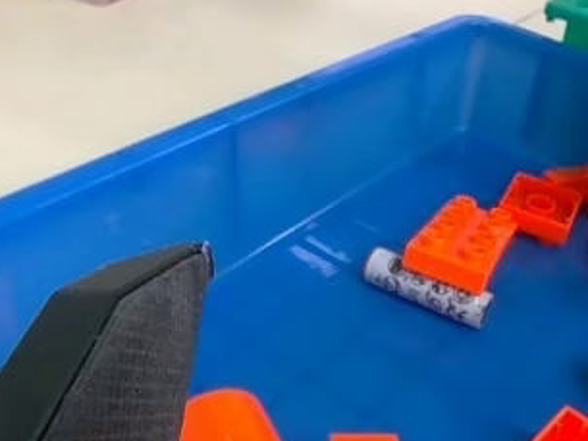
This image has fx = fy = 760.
Estimate the real-world distance between the spot at pixel (x=448, y=403) and the spot at pixel (x=405, y=99). In cm, please. Just the number. -> 14.8
For this image, determine the depth of the spot at pixel (x=18, y=395). In cm, please. Just the number. -> 6.8
Which of the spot at pixel (x=257, y=226) and the spot at pixel (x=423, y=426) is the camera farther from? -> spot at pixel (x=257, y=226)
